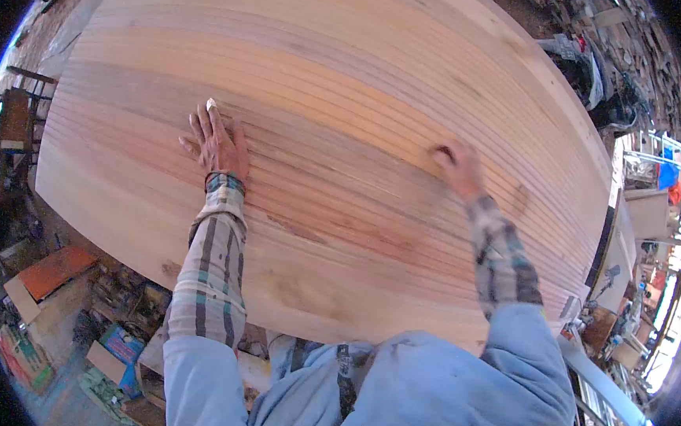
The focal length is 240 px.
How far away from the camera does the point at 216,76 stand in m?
0.367

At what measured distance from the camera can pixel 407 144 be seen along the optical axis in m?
0.455

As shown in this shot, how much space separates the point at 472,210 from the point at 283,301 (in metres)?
0.414

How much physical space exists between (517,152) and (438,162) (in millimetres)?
264

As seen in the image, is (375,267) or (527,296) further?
(375,267)

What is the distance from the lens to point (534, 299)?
0.927 ft

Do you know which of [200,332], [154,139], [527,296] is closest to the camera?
[200,332]

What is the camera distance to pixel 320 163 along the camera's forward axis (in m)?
0.434

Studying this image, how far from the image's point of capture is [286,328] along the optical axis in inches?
18.96

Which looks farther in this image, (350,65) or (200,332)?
(350,65)

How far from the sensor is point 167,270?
0.407 metres

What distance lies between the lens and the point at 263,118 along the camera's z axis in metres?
0.399

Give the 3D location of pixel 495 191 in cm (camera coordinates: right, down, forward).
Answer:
(37.6, -5.2, 49.9)

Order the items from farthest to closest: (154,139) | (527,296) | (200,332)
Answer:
(154,139)
(527,296)
(200,332)

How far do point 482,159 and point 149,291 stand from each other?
795 mm

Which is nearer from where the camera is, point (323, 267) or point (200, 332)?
point (200, 332)

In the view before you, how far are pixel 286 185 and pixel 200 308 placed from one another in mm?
262

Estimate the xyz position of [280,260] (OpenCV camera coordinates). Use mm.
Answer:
(-118, 92, 456)

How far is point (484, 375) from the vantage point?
18.5 cm

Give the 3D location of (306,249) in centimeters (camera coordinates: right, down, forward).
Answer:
(-6.5, 6.9, 45.7)

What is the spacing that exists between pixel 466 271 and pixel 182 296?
577 millimetres

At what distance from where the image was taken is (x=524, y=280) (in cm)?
30.3

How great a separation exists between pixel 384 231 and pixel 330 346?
0.912 ft
